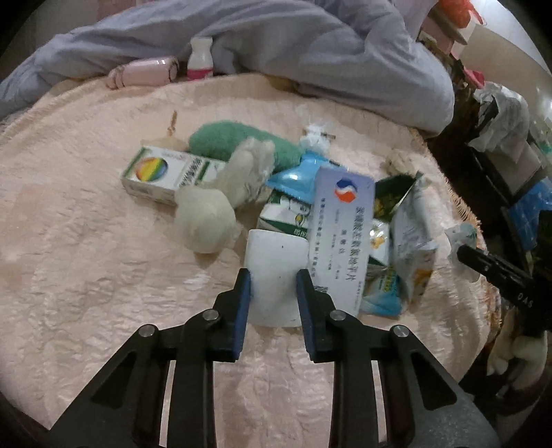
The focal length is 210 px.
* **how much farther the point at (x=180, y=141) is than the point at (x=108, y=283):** 11.7 cm.
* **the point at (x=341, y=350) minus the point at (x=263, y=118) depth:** -24.3 cm.
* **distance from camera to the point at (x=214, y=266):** 16.7 cm.
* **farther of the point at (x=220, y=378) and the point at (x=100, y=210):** The point at (x=100, y=210).
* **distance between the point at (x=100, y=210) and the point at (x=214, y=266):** 13.8 cm.
